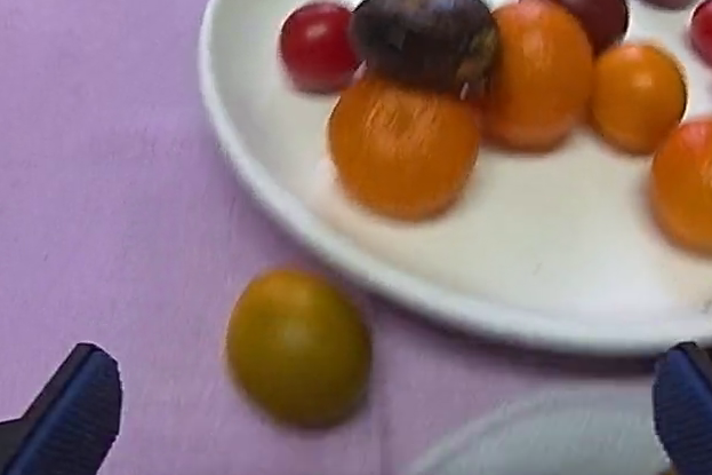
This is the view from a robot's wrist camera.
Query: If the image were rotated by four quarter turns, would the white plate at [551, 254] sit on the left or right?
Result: Right.
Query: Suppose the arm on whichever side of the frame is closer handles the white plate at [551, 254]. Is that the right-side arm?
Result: Yes.
